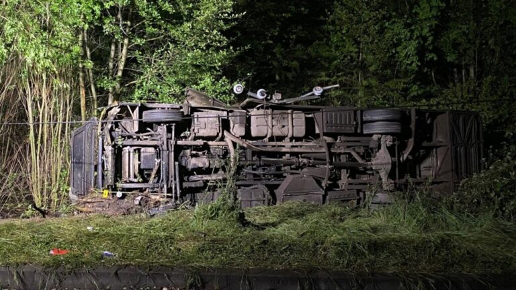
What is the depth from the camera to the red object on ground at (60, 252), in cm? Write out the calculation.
Edges: (49, 252), (69, 252)
Physical size parallel to the image plane ≈ 25.6 cm
Size in pixels = 69 − 49 = 20 px
Focal length ≈ 450 px
Depth = focal length × physical size ÷ size in pixels = 450 × 25.6 ÷ 20 = 576.0 cm
